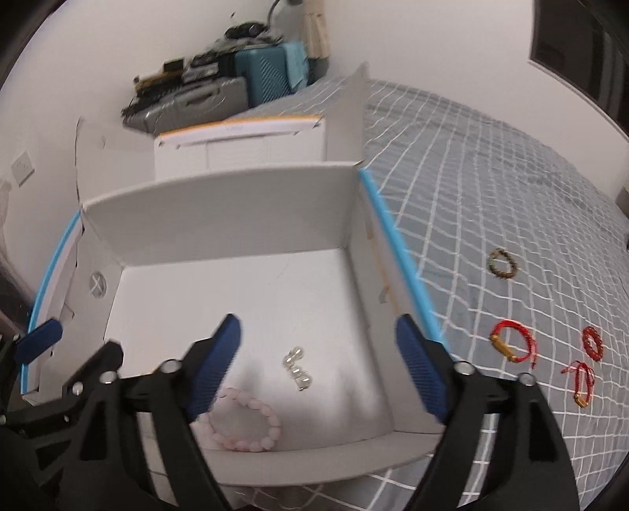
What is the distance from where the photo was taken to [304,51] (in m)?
0.828

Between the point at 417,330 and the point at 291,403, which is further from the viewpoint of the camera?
the point at 291,403

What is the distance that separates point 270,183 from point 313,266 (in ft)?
0.373

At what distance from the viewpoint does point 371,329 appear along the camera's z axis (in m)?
0.231

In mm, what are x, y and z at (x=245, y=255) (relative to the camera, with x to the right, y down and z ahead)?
(-95, -1, 295)

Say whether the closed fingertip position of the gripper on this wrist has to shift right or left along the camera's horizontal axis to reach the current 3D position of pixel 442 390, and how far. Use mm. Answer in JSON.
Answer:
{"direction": "right", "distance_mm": 38}

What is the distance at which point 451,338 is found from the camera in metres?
0.234

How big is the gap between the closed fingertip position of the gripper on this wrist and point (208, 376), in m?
0.071

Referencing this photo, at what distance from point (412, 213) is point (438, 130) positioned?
1.834 ft

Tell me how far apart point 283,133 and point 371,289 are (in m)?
0.341

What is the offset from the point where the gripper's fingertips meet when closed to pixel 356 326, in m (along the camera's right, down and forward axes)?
(0.035, 0.037, 0.114)

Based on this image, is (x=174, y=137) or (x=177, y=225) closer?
(x=177, y=225)

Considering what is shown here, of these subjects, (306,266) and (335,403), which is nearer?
(335,403)

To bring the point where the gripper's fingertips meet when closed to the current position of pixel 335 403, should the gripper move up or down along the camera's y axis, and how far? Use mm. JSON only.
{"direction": "down", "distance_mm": 97}

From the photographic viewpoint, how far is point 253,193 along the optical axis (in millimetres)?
228

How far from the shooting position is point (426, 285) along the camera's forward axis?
0.899 ft

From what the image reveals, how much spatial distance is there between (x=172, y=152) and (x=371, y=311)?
17.84 inches

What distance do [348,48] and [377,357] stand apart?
130.7 cm

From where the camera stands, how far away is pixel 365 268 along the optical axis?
23.8 cm

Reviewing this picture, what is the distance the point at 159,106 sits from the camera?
50.7 centimetres

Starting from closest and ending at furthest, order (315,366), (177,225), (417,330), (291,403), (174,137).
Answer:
(417,330)
(291,403)
(315,366)
(177,225)
(174,137)

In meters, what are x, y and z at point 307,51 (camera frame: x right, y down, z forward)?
(-0.068, -0.965, 0.837)

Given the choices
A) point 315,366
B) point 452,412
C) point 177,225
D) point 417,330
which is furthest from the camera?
point 177,225

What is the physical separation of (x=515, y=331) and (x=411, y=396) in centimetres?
20.5

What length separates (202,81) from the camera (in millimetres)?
640

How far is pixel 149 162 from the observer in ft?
1.161

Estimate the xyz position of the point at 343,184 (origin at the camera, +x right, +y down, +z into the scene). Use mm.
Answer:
(22, -72, 236)
